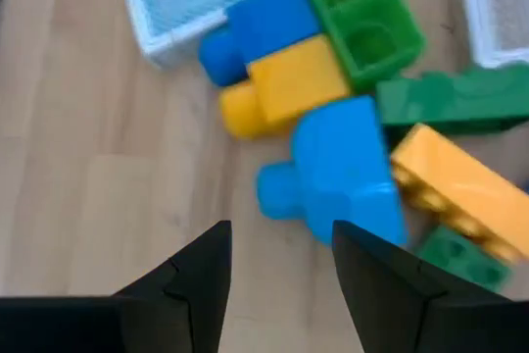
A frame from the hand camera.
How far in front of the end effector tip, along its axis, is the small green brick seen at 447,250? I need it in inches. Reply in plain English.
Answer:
0.6 in forward.
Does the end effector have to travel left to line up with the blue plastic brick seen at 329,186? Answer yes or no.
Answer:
no
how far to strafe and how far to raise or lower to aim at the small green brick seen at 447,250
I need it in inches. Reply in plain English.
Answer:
Adjust 2.8 in right and 0.7 in down.
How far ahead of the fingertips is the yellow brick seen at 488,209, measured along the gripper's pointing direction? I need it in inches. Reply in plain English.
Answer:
0.5 in.
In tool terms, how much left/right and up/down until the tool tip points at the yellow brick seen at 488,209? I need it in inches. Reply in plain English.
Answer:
Jog 3.1 in right and 0.1 in up.
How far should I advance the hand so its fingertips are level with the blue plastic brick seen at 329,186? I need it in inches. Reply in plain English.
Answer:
The blue plastic brick seen at 329,186: 1.0 in.
